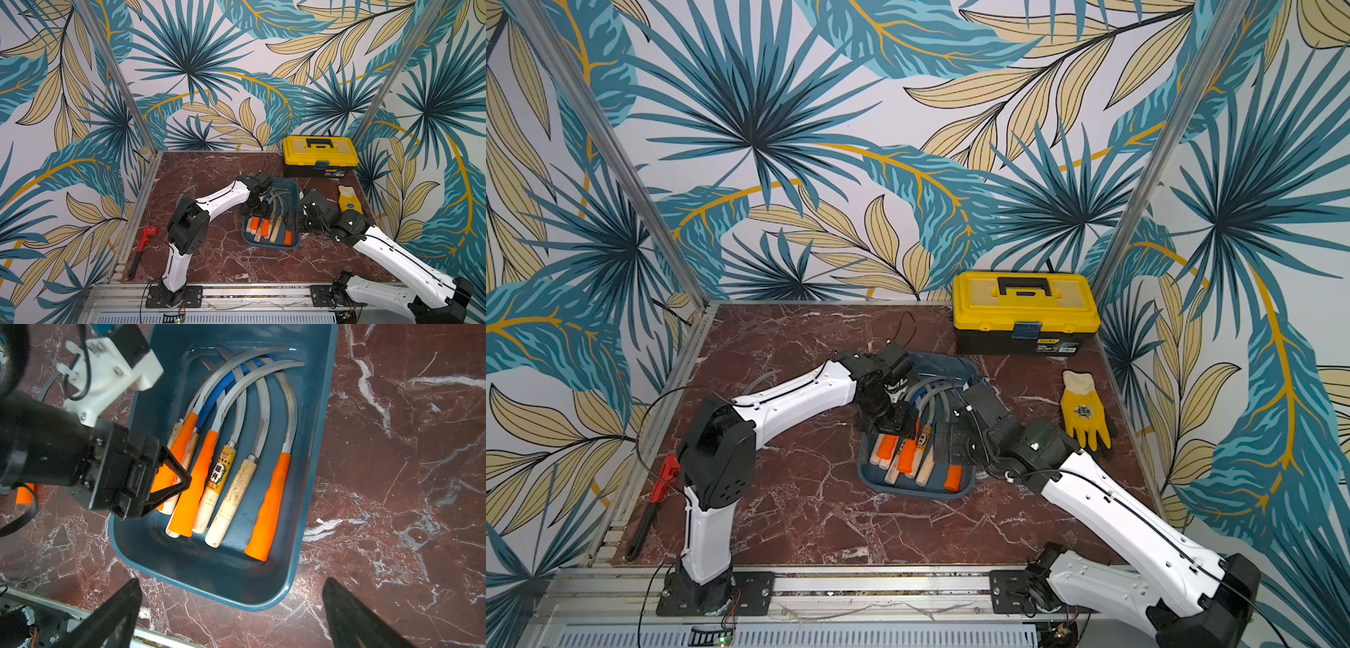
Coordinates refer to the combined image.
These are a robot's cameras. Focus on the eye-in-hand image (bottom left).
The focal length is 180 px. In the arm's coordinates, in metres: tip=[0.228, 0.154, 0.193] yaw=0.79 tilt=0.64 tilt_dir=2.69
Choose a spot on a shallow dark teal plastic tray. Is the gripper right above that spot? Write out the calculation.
Shallow dark teal plastic tray: pixel (132, 545)
Going straight down, the gripper lands at: (259, 539)
Gap right in the picture ~ -0.178 m
Gap up in the picture ~ -0.010 m
Picture right, in the arm's axes = (cos(yaw), sin(yaw)) = (cos(0.79), sin(0.79)) = (0.704, 0.710)
Picture up, in the arm's axes = (-sin(yaw), cos(yaw)) = (-0.710, 0.704)
Move = gap right * picture right + gap up * picture up = -0.178 * (0.704, 0.710) + (-0.010) * (-0.710, 0.704) = (-0.118, -0.133) m
Target = tip + move = (0.228, 0.154) + (-0.118, -0.133) = (0.110, 0.021) m
Length of the move = sqrt((-0.118)**2 + (-0.133)**2) = 0.178 m
Lined up (within 0.02 m)? 0.178 >= 0.02, so no
